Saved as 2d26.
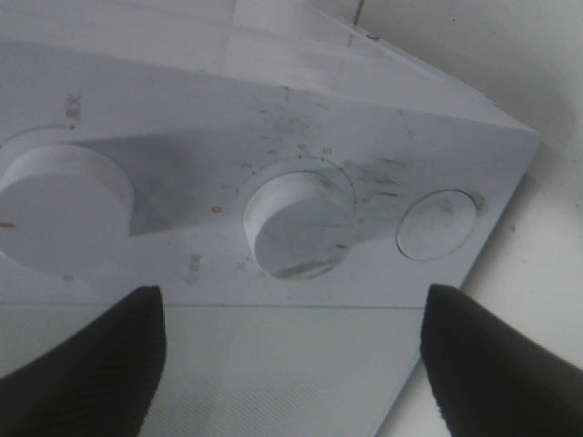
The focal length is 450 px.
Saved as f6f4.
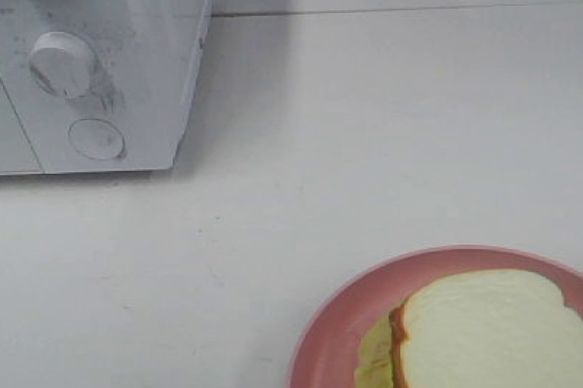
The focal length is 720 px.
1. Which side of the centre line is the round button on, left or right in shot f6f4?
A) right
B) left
B) left
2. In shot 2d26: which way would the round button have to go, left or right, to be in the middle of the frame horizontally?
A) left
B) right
A) left
